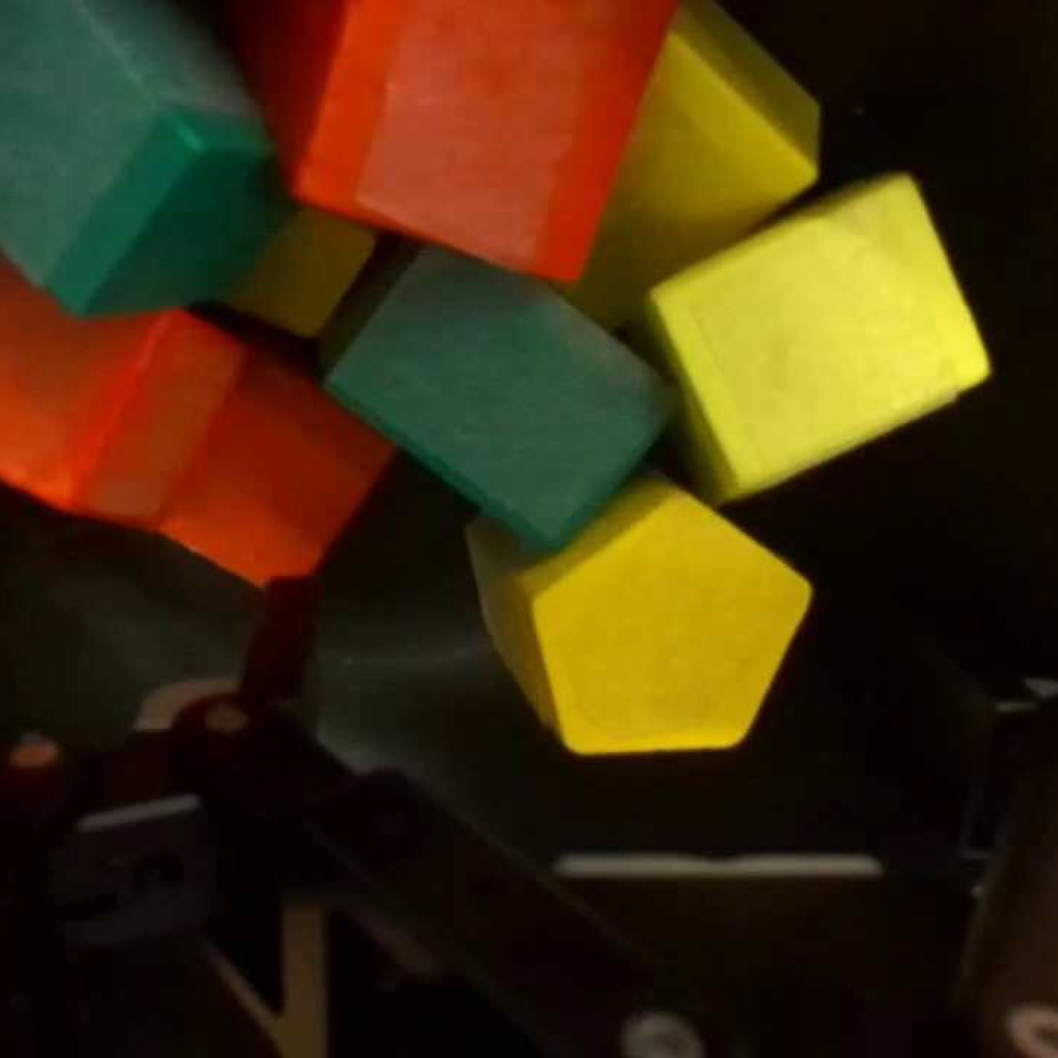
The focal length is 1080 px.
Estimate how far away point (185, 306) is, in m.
0.149
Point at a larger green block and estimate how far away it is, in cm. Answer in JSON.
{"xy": [85, 147], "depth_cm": 11.2}
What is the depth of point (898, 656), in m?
0.146
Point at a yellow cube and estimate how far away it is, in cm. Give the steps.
Position in the image: (823, 338)
Edge pixels: (676, 400), (951, 270)
Size in the image = √((951 − 676)² + (400 − 270)²) = 304 px
Physical size ≈ 3.3 cm
Depth = focal length × physical size ÷ size in the image = 1080 × 3.3 ÷ 304 = 11.7 cm
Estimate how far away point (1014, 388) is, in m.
0.133
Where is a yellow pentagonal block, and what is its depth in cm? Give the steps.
Position in the image: (673, 634)
Edge pixels: (619, 497), (685, 750)
Size in the image = √((685 − 619)² + (750 − 497)²) = 261 px
Physical size ≈ 3.5 cm
Depth = focal length × physical size ÷ size in the image = 1080 × 3.5 ÷ 261 = 14.5 cm
